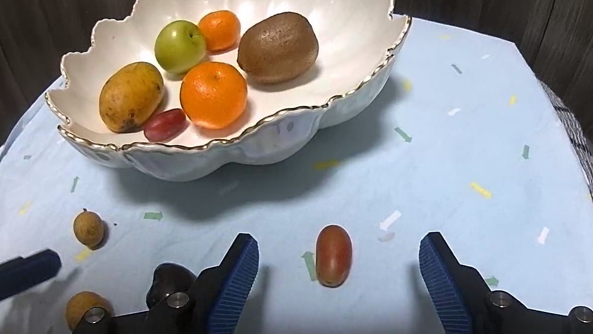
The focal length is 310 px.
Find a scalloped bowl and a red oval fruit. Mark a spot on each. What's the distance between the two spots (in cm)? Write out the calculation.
Scalloped bowl: pixel (253, 156), depth ≈ 14.2 cm
Red oval fruit: pixel (333, 254), depth ≈ 13.7 cm
Difference in the image plane ≈ 5.9 cm
Depth difference = 14.2 - 13.7 = 0.5 cm
Total distance = sqrt(difference in the image plane^2 + depth difference^2) = sqrt(5.9^2 + 0.5^2) = 5.9 cm
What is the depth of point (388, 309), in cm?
12.9
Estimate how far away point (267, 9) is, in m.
0.300
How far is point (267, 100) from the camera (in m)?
0.225
